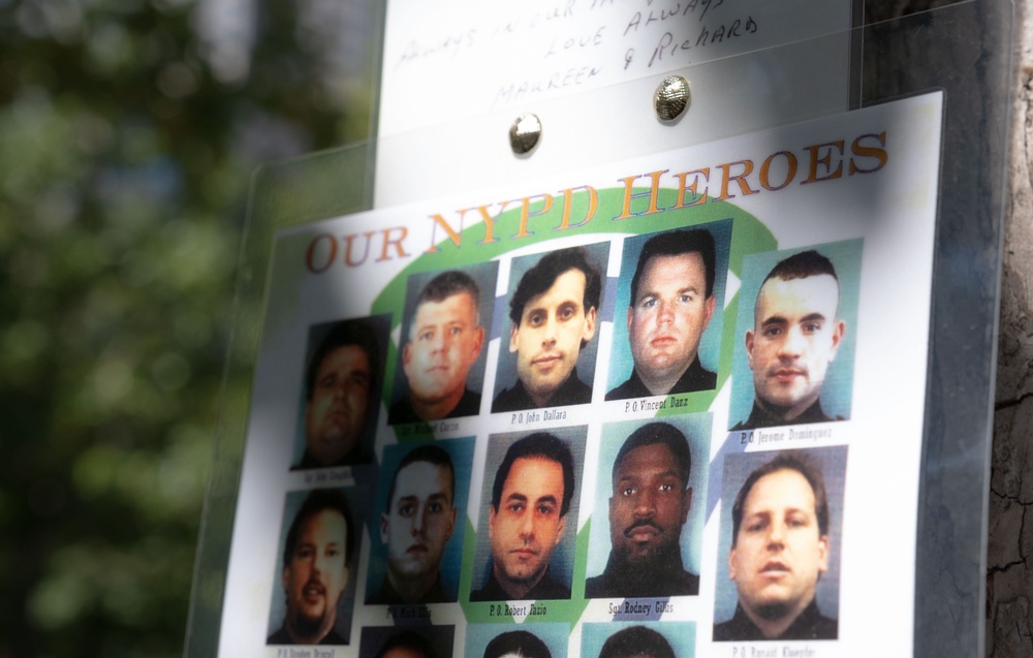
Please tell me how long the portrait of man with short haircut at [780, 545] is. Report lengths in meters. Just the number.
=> 0.052
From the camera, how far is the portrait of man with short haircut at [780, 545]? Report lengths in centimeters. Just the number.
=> 48.7
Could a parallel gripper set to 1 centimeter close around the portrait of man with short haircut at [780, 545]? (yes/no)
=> No.
